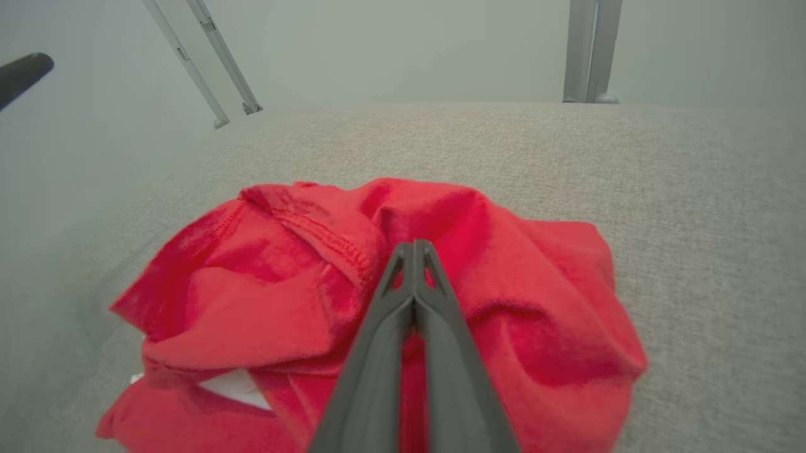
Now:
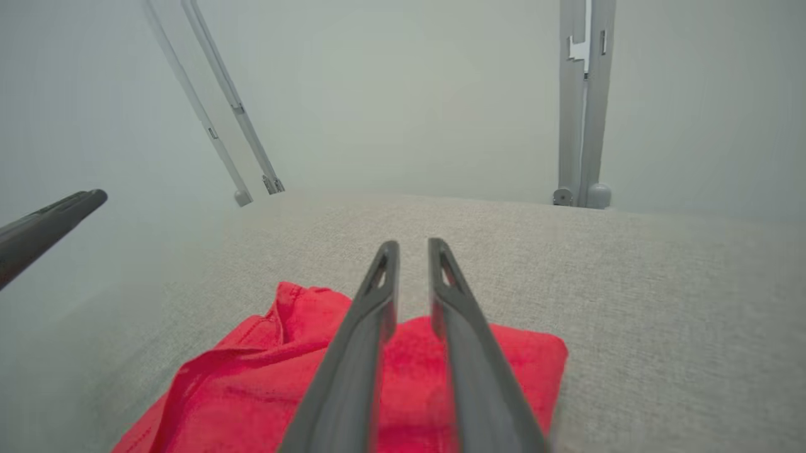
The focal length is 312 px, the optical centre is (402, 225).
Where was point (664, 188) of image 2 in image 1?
[674, 95]
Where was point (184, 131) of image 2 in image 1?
[149, 50]
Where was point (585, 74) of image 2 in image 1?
out of view
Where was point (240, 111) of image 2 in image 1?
[211, 27]
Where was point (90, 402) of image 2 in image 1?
[72, 313]
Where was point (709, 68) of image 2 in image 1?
out of view
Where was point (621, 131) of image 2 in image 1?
[635, 29]
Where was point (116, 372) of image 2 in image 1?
[97, 284]
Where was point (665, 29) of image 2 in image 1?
out of view
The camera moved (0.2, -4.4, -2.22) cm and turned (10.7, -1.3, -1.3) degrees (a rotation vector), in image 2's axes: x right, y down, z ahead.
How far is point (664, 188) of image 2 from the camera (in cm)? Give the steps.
Match in image 1: (674, 95)
Lens distortion: too large to triangulate
Depth ≈ 53.2 cm
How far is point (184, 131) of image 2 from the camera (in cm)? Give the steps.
Match in image 1: (149, 50)
Lens distortion: too large to triangulate
Depth ≈ 92.4 cm
